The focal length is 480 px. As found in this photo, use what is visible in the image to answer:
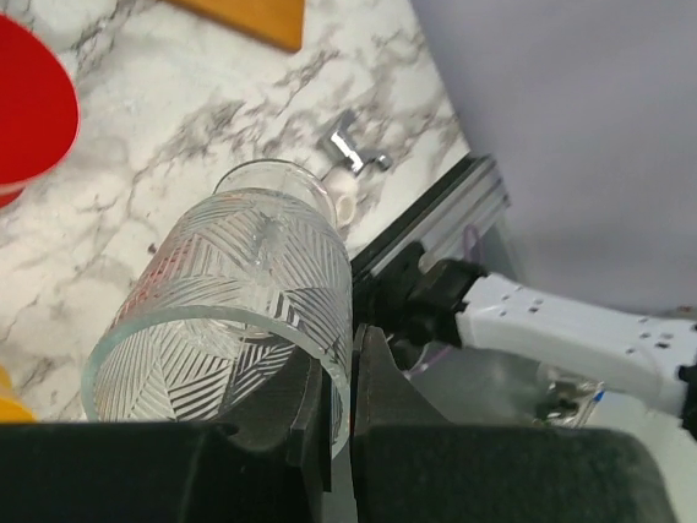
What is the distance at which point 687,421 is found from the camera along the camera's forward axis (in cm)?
32.9

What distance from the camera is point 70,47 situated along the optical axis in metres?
0.391

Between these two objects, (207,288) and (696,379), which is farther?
(696,379)

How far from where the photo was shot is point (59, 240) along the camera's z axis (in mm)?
387

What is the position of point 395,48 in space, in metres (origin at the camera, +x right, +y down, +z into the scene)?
(0.060, -0.271, 0.615)

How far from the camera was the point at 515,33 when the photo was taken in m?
0.595

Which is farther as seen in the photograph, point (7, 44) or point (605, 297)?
point (605, 297)

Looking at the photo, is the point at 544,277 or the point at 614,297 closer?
the point at 614,297

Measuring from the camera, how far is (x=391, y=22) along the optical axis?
2.001 feet

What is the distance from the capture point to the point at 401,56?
2.039ft

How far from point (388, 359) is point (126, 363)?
0.245 feet

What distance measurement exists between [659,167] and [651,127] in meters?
0.052

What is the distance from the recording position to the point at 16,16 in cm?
37.0

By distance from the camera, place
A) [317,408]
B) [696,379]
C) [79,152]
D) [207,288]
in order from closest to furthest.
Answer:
[317,408] < [207,288] < [696,379] < [79,152]

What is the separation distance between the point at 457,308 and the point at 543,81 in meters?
0.346

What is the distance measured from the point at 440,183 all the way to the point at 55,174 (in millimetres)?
462

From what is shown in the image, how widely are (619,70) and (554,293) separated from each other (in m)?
0.382

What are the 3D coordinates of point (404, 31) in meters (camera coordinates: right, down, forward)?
(0.073, -0.297, 0.624)

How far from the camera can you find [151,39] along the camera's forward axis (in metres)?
0.429

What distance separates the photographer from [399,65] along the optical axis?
62.0 cm

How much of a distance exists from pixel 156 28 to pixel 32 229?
202mm

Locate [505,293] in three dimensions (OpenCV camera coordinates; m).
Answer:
(0.149, 0.030, 0.450)

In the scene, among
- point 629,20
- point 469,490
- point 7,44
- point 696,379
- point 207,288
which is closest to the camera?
point 469,490
